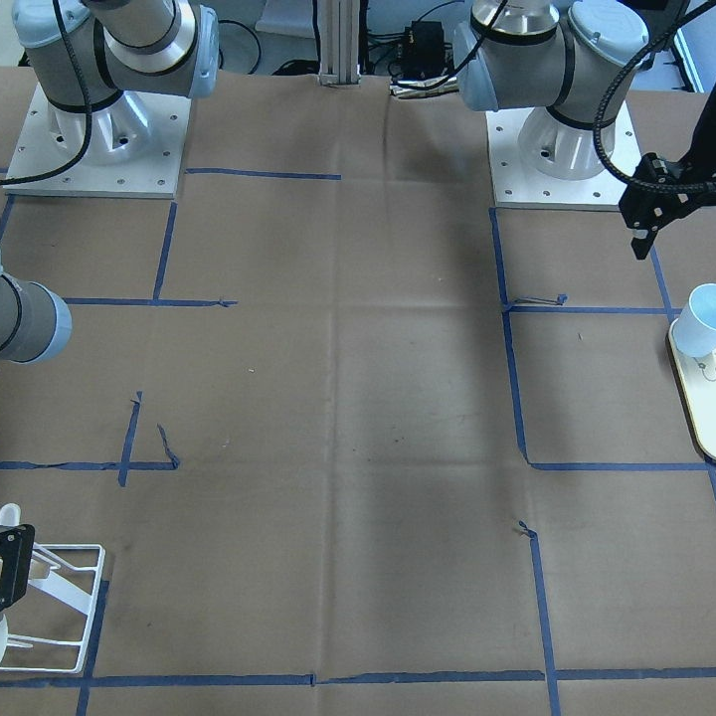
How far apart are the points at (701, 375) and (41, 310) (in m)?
0.807
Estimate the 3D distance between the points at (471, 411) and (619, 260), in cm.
35.0
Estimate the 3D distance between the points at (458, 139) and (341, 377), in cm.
47.8
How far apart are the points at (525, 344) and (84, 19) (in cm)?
71.7
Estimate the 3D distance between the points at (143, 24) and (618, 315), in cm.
71.6
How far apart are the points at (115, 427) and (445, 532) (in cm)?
42.8
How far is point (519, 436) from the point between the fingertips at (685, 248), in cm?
34.0
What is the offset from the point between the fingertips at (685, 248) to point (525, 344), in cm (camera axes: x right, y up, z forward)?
-8.2, -7.9, 32.1
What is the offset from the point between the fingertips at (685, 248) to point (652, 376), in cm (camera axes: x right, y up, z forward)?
8.8, -12.3, 30.9
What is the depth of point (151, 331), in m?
0.940
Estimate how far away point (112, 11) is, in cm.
75.1
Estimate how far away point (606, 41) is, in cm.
91.2
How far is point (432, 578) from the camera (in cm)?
79.5
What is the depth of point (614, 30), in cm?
92.3
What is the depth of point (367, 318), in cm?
95.8
